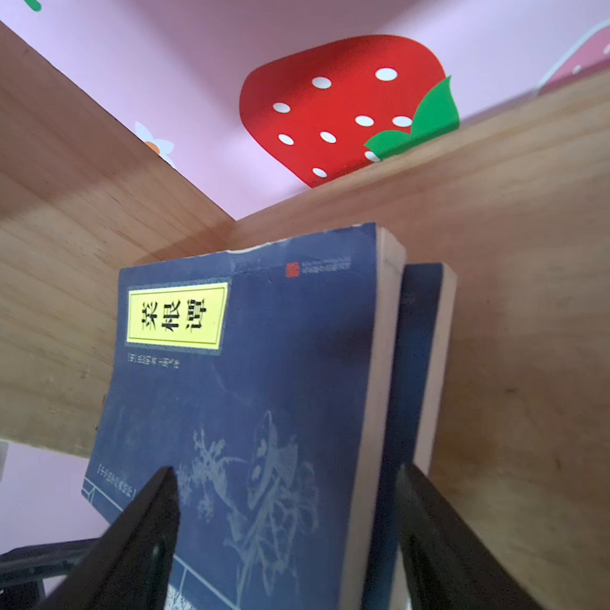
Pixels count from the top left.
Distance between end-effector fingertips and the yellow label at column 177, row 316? about 116 millimetres
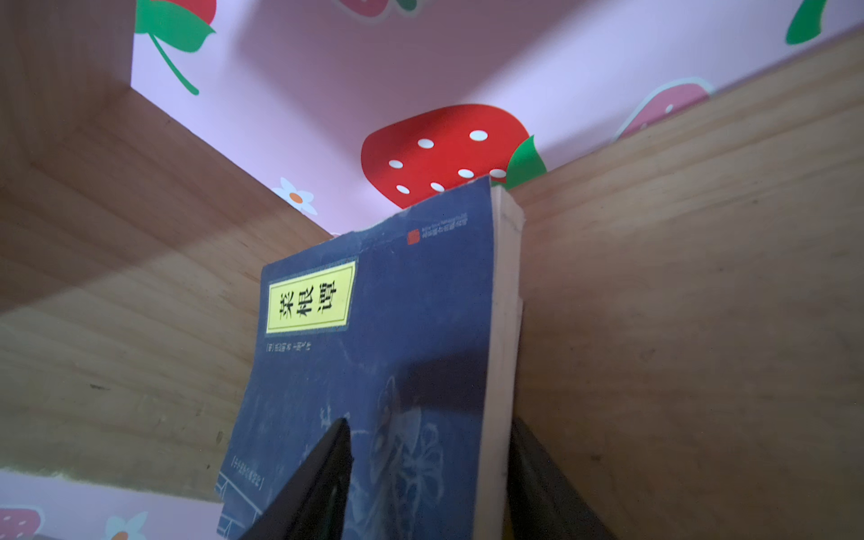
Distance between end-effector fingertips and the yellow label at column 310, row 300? about 97 millimetres
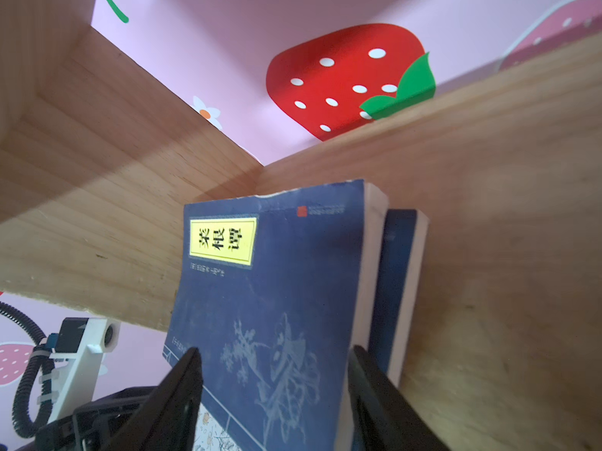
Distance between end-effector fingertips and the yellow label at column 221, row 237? about 114 millimetres
